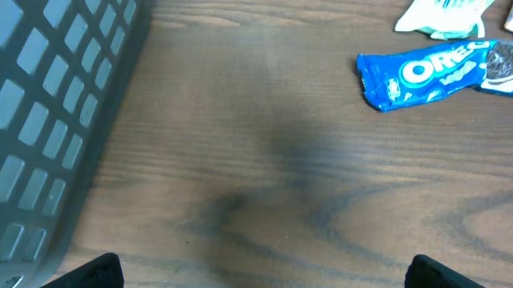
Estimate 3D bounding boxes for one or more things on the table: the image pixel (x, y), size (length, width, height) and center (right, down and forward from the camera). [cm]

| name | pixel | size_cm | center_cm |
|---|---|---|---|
| blue Oreo packet | [433, 73] | [11.0, 5.1, 3.4] | [15.2, -6.1, 27.6] |

